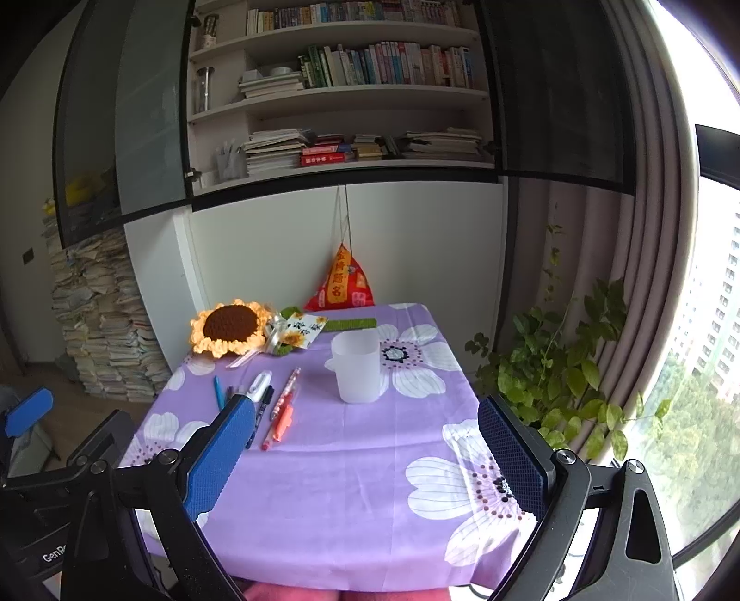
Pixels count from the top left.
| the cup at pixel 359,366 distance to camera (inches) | 15.5 |
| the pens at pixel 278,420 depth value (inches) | 15.4 |
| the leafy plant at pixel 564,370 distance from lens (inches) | 22.4 |
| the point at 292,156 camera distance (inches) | 30.1 |
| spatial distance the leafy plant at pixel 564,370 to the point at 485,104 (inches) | 34.3 |
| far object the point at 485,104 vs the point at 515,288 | point at 515,288 |
